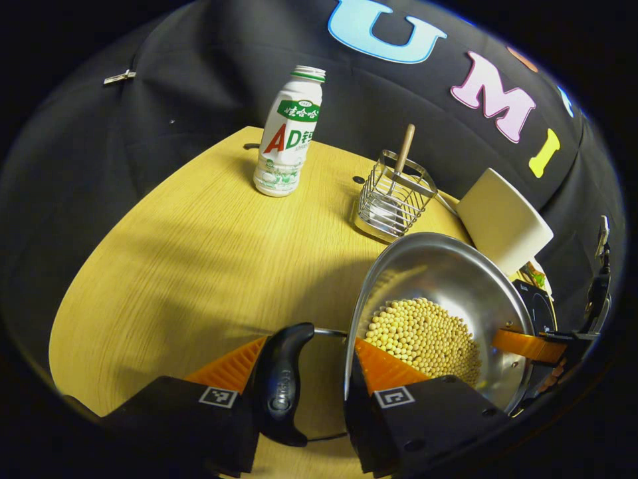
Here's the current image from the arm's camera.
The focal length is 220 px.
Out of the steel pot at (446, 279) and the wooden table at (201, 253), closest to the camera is the wooden table.
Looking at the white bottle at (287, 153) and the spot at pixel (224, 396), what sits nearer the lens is the spot at pixel (224, 396).
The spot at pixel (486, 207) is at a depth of 14.2in.
